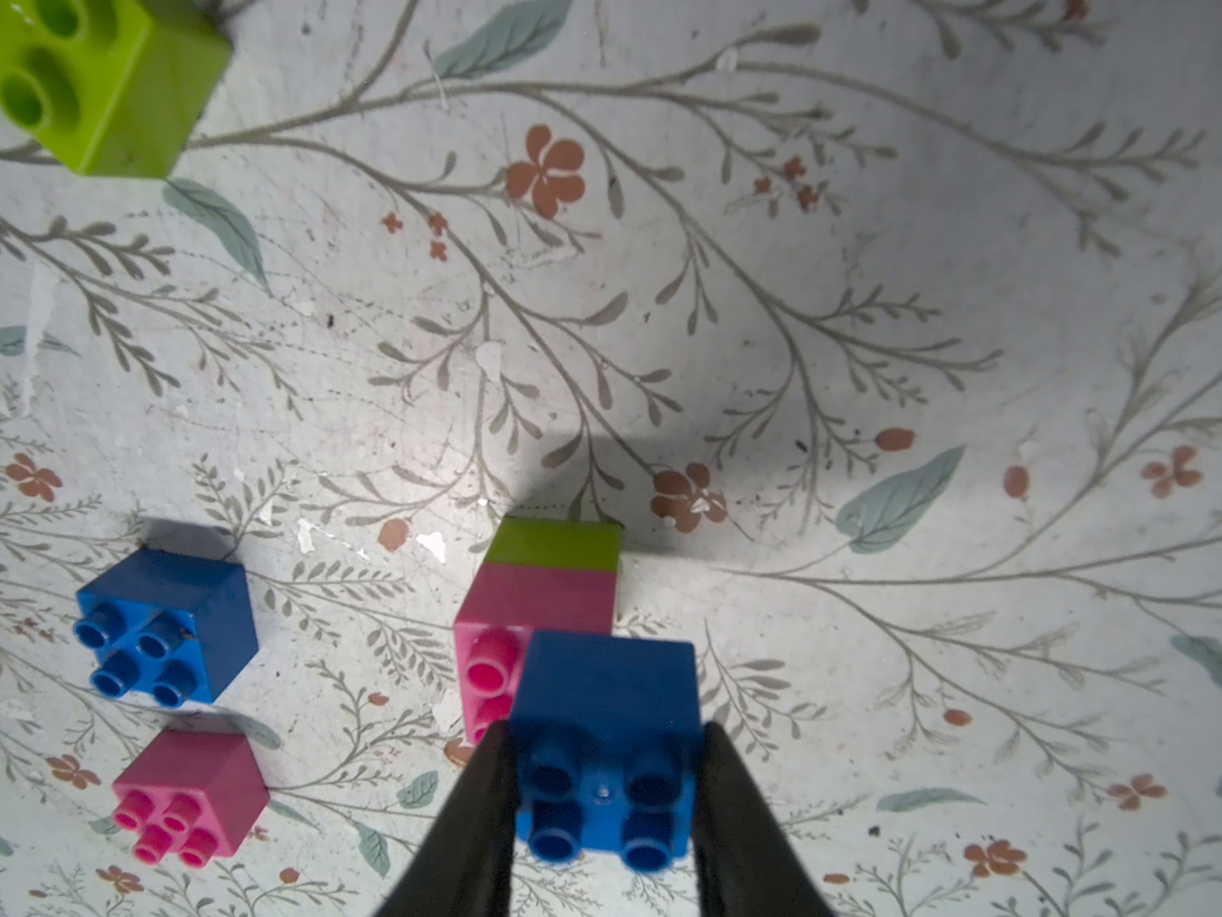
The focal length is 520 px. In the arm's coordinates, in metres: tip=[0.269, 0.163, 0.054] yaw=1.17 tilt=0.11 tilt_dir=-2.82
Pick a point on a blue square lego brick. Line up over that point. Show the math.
Blue square lego brick: at (609, 724)
Where the gripper would land: (615, 749)
Gap right in the image ≈ 0.000 m
Gap up in the image ≈ 0.013 m
Image right, in the arm's axes = (cos(yaw), sin(yaw)) = (cos(1.17), sin(1.17)) = (0.390, 0.921)
Image up, in the arm's axes = (-sin(yaw), cos(yaw)) = (-0.921, 0.390)
Move = gap right × image right + gap up × image up = 0.000 × (0.390, 0.921) + 0.013 × (-0.921, 0.390) = (-0.012, 0.005) m
Target = tip + move = (0.269, 0.163) + (-0.012, 0.005) = (0.257, 0.168) m
Length of the move = √((-0.012)² + 0.005²) = 0.013 m
Lined up before the move (within 0.02 m)? 0.013 < 0.02, so yes
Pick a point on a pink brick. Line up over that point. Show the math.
Pink brick: at (527, 619)
Where the gripper would land: (615, 749)
Gap right in the image ≈ -0.020 m
Gap up in the image ≈ 0.011 m
Image right, in the arm's axes = (cos(yaw), sin(yaw)) = (cos(1.17), sin(1.17)) = (0.390, 0.921)
Image up, in the arm's axes = (-sin(yaw), cos(yaw)) = (-0.921, 0.390)
Move = gap right × image right + gap up × image up = -0.020 × (0.390, 0.921) + 0.011 × (-0.921, 0.390) = (-0.018, -0.014) m
Target = tip + move = (0.269, 0.163) + (-0.018, -0.014) = (0.251, 0.149) m
Length of the move = √((-0.018)² + (-0.014)²) = 0.023 m
Lined up before the move (within 0.02 m)? 0.023 ≥ 0.02, so no
